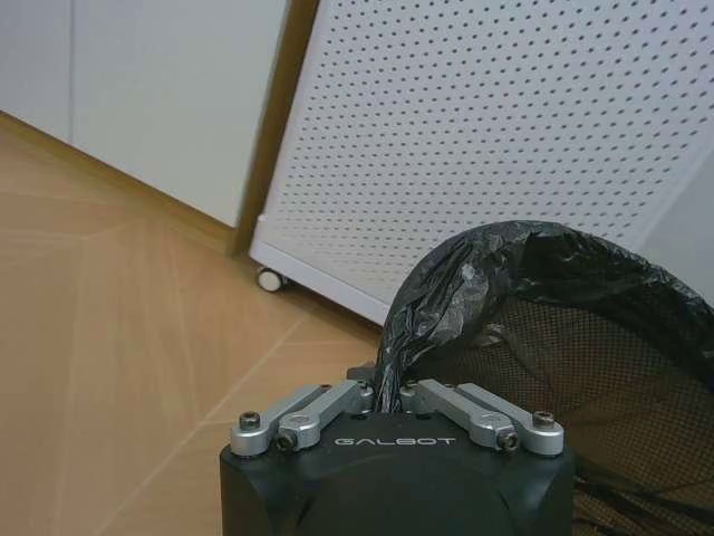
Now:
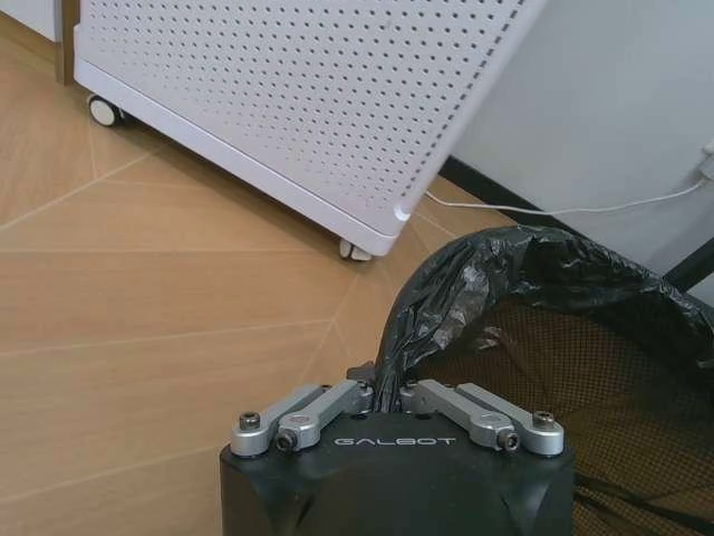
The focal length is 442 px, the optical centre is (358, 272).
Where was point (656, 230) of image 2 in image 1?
out of view
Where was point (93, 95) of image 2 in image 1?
[263, 268]
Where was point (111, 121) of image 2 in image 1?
[275, 287]
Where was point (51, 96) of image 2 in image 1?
[224, 269]
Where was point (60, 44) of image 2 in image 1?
[236, 228]
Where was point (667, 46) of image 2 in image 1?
out of view
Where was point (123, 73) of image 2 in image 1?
[297, 251]
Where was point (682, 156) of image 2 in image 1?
out of view
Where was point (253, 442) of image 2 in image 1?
moved
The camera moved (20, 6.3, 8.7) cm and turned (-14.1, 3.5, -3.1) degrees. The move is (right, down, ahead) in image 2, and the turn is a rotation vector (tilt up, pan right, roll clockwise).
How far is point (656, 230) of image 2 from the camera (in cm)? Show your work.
Same point in image 1: out of view, so can't triangulate
Depth by eye ≈ 103.6 cm
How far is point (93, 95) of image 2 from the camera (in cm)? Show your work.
Same point in image 1: (263, 268)
Lens distortion: small
With the camera's turn undone = (263, 268) rotated by (14.1, -3.5, 3.1) degrees = (234, 150)
Disparity in x = 234 - 93 = 141 px
Pixels from centre = 234 - 358 = -124 px
Depth = (focal length × move right - pixels from centre × move ahead) / disparity = (442 × 20 - (-124) × 8.7) / 141 = (8840 - (-1078.8)) / 141 = 9918.8 / 141 = 70.3 cm
